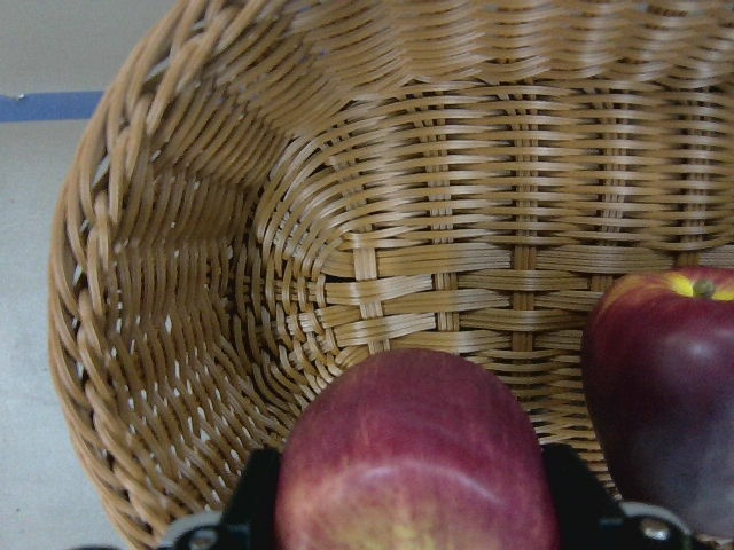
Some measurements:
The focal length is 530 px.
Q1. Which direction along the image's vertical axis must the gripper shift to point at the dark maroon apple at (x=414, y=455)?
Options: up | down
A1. up

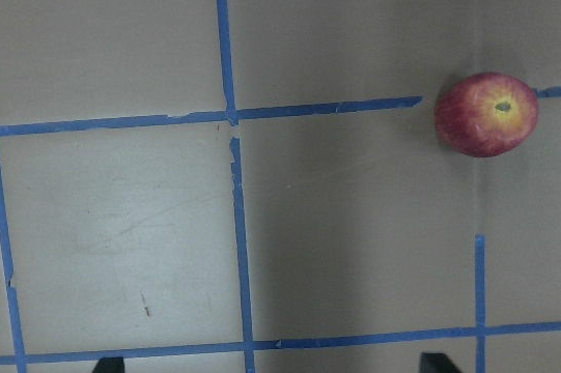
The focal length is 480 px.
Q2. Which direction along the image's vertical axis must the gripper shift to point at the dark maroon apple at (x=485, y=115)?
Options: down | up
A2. up

